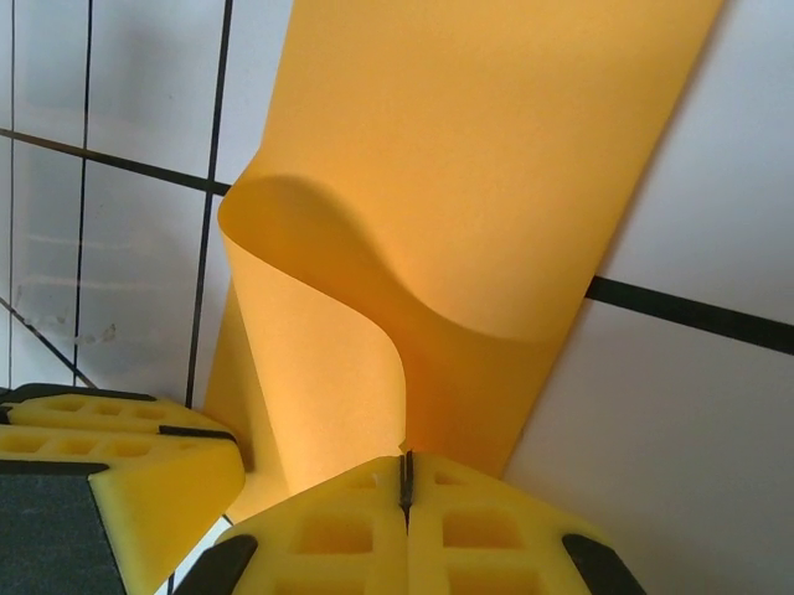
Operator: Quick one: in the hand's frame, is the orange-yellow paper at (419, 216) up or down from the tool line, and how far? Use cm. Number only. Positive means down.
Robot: -4.3
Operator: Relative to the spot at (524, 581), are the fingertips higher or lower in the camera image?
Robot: higher
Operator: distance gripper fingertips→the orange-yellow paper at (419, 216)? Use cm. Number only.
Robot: 5.3
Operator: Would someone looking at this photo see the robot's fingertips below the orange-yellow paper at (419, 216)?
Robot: yes
